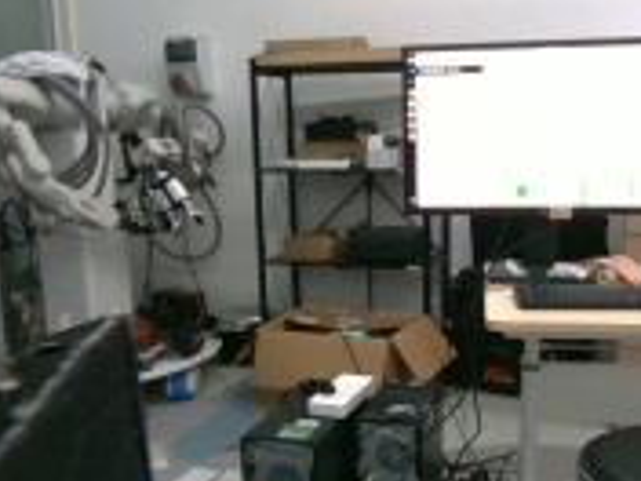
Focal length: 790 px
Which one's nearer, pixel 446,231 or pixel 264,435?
Pixel 264,435.
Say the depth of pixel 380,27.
3.23 m.
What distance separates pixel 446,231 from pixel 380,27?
0.85 m.
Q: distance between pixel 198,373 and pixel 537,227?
1.81 m.
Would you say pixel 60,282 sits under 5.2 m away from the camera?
Yes.
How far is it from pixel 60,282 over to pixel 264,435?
1.64 m.
